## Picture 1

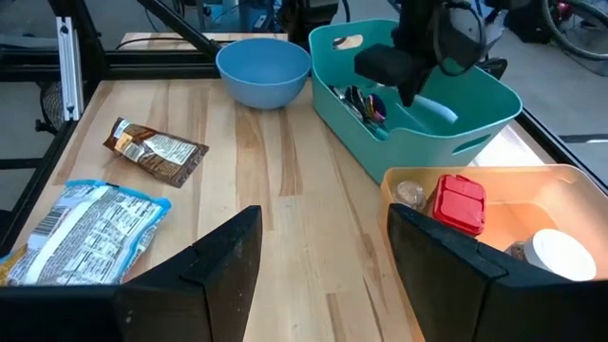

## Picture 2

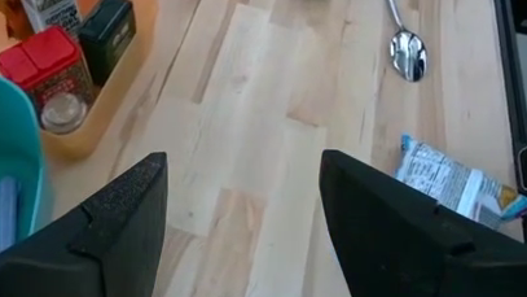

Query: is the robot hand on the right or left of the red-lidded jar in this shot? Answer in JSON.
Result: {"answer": "right"}
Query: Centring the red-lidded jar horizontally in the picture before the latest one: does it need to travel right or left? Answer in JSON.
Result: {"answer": "left"}
